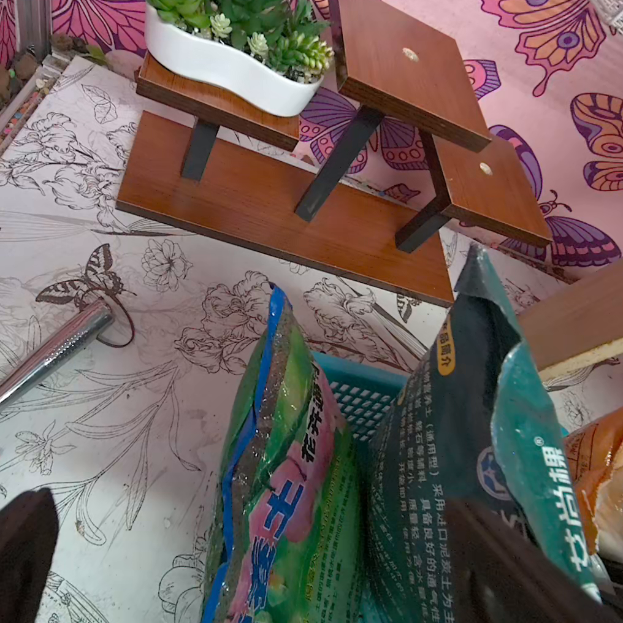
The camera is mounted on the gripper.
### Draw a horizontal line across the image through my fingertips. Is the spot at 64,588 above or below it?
In the image, the spot at 64,588 is below the fingertips.

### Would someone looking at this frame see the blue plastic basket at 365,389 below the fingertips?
No.

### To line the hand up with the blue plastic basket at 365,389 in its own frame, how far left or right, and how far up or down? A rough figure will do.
Go 9 centimetres right and 14 centimetres down.

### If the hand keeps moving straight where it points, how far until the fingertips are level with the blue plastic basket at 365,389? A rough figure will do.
Approximately 21 centimetres.

